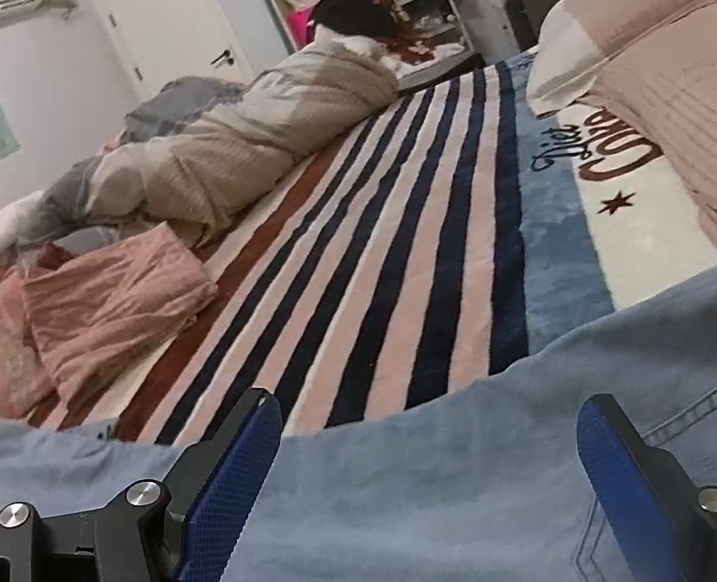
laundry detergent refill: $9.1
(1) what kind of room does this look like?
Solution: a bedroom
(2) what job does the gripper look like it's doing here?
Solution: handling or folding some denim clothing
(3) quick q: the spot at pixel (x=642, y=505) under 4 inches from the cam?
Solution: Yes.
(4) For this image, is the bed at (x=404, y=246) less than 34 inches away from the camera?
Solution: Yes.
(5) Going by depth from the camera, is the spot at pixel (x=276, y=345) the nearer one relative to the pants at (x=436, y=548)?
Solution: No.
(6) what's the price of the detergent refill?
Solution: $9.1
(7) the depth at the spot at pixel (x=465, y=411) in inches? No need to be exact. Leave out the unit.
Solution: 10
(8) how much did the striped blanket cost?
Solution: i can't tell what it cost from a photo.
